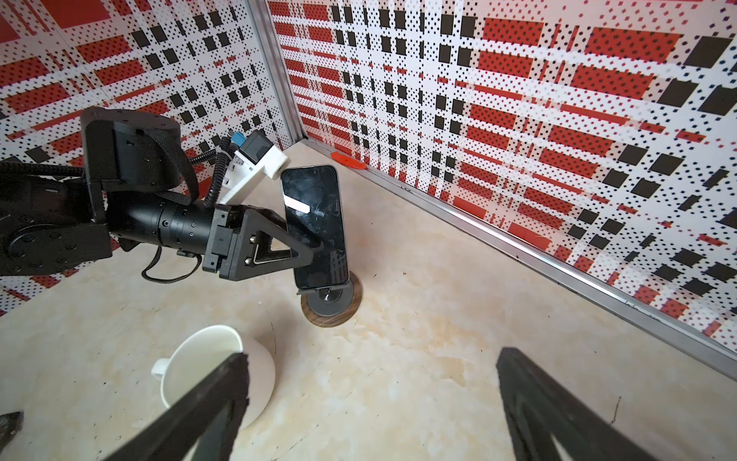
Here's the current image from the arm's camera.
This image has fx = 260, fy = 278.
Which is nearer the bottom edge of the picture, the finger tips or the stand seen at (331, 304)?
the finger tips
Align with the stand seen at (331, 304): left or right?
left
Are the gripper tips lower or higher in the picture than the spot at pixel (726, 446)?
higher
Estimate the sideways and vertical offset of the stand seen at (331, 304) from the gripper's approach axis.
2.4 inches to the left, then 7.1 inches down
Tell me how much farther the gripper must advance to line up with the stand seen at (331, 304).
about 9.2 inches
